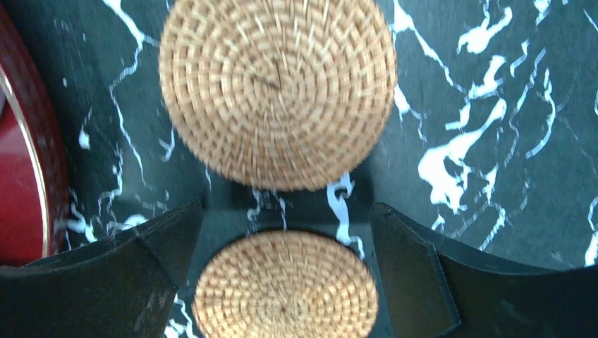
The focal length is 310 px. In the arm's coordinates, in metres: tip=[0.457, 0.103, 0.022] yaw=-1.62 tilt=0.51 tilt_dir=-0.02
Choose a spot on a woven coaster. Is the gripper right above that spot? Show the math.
Woven coaster: pixel (287, 285)
Where the gripper would land: (284, 201)
Gap right in the image ≈ 0.001 m
Gap up in the image ≈ -0.050 m
Image right, in the arm's axes = (cos(yaw), sin(yaw)) = (cos(-1.62), sin(-1.62)) = (-0.049, -0.999)
Image up, in the arm's axes = (-sin(yaw), cos(yaw)) = (0.999, -0.049)
Move = gap right × image right + gap up × image up = 0.001 × (-0.049, -0.999) + (-0.050) × (0.999, -0.049) = (-0.050, 0.001) m
Goal = tip + move = (0.457, 0.103) + (-0.050, 0.001) = (0.407, 0.104) m
Distance to move = √((-0.050)² + 0.001²) = 0.050 m
Lined up (within 0.02 m)? 0.050 ≥ 0.02, so no
